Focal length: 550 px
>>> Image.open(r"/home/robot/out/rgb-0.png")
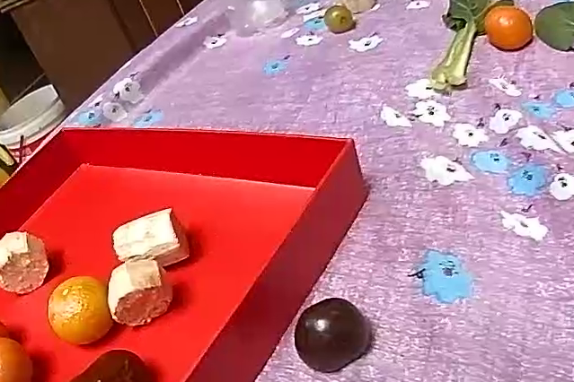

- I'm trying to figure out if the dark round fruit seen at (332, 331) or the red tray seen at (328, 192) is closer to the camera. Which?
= dark round fruit
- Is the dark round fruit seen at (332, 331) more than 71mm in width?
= No.
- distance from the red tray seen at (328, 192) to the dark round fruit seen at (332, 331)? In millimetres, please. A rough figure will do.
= 69
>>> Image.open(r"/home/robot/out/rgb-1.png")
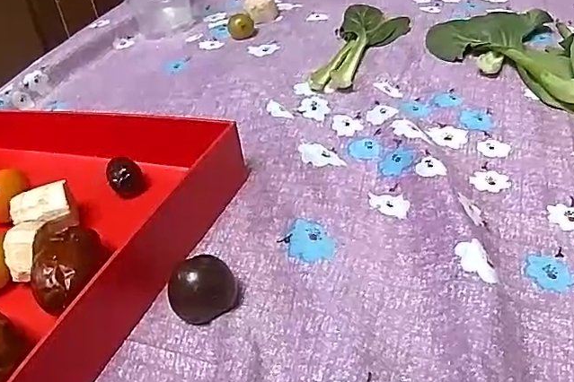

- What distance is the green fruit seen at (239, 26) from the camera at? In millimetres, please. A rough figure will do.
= 440
